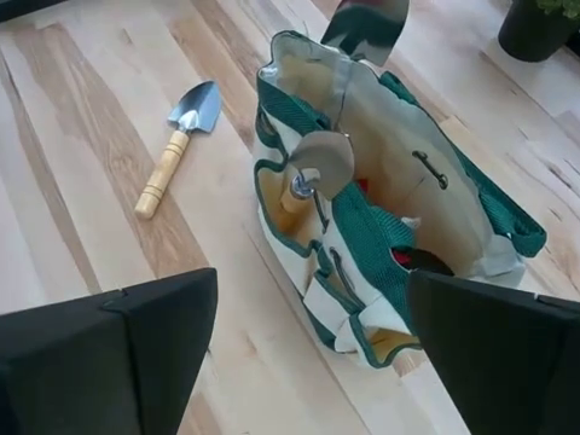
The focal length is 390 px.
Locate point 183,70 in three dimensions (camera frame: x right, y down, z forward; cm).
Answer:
(-11.9, -16.3, 43.4)

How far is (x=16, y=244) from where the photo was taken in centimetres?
33.9

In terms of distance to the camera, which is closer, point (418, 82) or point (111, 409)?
point (111, 409)

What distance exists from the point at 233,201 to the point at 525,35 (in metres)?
0.372

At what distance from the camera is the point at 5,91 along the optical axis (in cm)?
41.0

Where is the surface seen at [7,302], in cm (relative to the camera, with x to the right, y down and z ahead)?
(-23.7, 7.2, 31.8)

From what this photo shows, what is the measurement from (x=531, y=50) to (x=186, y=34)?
39.5 cm

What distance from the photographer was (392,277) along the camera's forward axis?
198 mm

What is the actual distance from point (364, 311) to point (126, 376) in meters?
0.167

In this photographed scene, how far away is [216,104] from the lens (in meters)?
0.414

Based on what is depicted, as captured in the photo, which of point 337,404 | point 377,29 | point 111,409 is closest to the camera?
point 111,409

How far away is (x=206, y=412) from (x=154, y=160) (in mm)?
235

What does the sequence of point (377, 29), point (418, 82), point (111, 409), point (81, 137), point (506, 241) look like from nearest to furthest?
point (111, 409)
point (506, 241)
point (377, 29)
point (81, 137)
point (418, 82)

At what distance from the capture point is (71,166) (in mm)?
376

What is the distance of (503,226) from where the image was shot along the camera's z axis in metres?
0.208

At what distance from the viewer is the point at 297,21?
47.5 cm

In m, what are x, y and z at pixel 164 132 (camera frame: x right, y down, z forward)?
(-0.128, -0.087, 0.398)

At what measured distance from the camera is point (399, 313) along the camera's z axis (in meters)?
0.203

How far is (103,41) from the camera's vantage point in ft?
1.465

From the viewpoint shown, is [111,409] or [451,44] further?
[451,44]

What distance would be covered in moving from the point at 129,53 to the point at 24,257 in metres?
0.251

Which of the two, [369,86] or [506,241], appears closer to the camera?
[506,241]

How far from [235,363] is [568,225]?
0.333 meters
